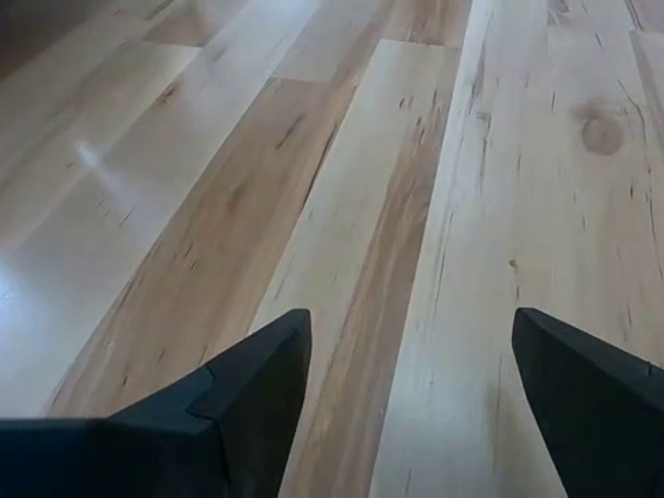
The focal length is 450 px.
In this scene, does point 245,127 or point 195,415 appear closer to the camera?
point 195,415

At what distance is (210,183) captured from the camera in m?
0.17

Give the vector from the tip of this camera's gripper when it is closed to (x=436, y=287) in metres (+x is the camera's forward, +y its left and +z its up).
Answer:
(0.028, -0.011, 0.008)

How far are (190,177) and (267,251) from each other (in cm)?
5.0

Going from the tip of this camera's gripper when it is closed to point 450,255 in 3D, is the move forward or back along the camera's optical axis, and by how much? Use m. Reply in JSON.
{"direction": "forward", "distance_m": 0.036}

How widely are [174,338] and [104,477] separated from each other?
9.7cm

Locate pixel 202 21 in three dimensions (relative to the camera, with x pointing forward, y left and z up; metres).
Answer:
(0.258, 0.071, 0.127)

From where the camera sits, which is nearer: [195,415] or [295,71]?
[195,415]

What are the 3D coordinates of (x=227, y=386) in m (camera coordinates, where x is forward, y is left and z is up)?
(0.068, 0.015, -0.021)

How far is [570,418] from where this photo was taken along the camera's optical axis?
0.08 meters

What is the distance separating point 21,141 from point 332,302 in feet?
0.51

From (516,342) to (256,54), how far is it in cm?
19.5

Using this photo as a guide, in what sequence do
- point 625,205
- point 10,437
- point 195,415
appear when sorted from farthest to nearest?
point 625,205 → point 195,415 → point 10,437

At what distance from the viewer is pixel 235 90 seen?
0.695ft

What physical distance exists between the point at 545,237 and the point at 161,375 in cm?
12.5

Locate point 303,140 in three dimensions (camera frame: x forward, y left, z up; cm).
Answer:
(18.6, 1.1, 4.4)

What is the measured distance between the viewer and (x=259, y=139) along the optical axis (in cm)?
18.8

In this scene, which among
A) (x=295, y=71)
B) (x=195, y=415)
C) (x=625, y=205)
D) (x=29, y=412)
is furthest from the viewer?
(x=295, y=71)

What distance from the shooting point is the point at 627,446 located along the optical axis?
0.203 feet

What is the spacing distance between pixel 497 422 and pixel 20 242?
162 mm

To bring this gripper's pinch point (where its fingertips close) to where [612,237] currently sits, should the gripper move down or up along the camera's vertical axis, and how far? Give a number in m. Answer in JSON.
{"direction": "up", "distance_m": 0.024}

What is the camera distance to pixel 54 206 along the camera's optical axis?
171 millimetres

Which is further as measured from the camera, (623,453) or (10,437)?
(623,453)

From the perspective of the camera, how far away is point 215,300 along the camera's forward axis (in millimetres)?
140

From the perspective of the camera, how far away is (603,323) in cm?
12.3

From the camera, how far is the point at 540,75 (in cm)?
20.6

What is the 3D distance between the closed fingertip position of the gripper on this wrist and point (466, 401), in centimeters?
2.5
